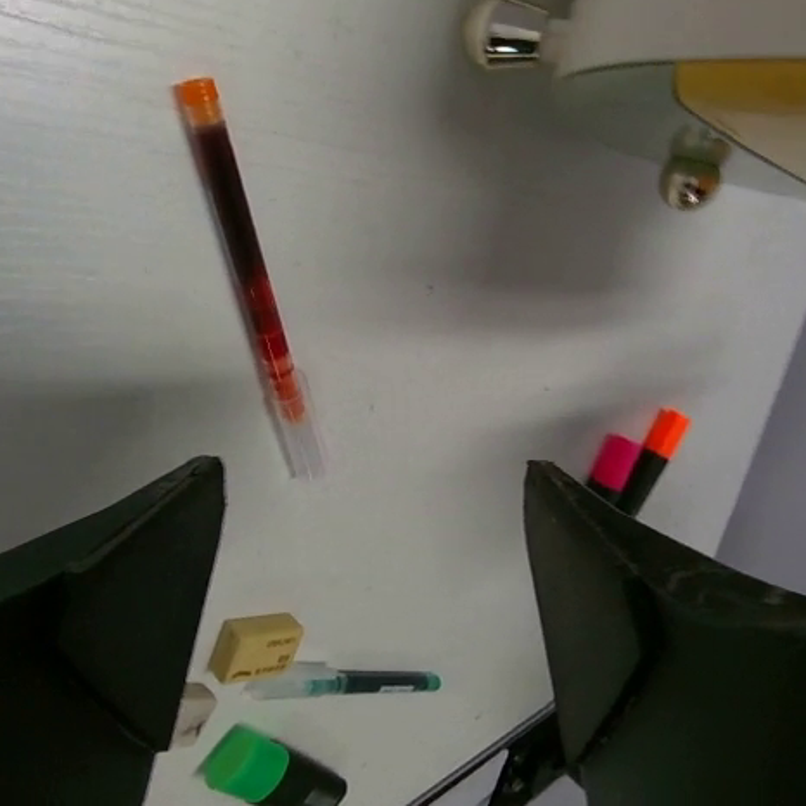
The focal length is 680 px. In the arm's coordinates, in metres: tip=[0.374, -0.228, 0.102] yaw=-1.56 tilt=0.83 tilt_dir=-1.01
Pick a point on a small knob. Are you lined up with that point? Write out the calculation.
Small knob: at (502, 28)
Going straight down, the gripper lands at: (179, 351)
Offset right in the image ≈ 0.118 m
Offset up in the image ≈ 0.089 m
Image right, in the arm's axes = (cos(yaw), sin(yaw)) = (cos(-1.56), sin(-1.56)) = (0.011, -1.000)
Image up, in the arm's axes = (-sin(yaw), cos(yaw)) = (1.000, 0.011)
Move = offset right × image right + offset up × image up = 0.118 × (0.011, -1.000) + 0.089 × (1.000, 0.011) = (0.090, -0.117) m
Target = tip + move = (0.374, -0.228) + (0.090, -0.117) = (0.464, -0.345) m
Distance to move = √(0.090² + (-0.117)²) = 0.148 m
Lined up (within 0.02 m)? 0.148 ≥ 0.02, so no
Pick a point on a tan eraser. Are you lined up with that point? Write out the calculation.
Tan eraser: at (256, 646)
Going straight down, the gripper lands at: (179, 351)
Offset right in the image ≈ 0.008 m
Offset up in the image ≈ -0.125 m
Image right, in the arm's axes = (cos(yaw), sin(yaw)) = (cos(-1.56), sin(-1.56)) = (0.011, -1.000)
Image up, in the arm's axes = (-sin(yaw), cos(yaw)) = (1.000, 0.011)
Move = offset right × image right + offset up × image up = 0.008 × (0.011, -1.000) + (-0.125) × (1.000, 0.011) = (-0.125, -0.009) m
Target = tip + move = (0.374, -0.228) + (-0.125, -0.009) = (0.249, -0.237) m
Distance to move = √((-0.125)² + (-0.009)²) = 0.125 m
Lined up (within 0.02 m)? 0.125 ≥ 0.02, so no
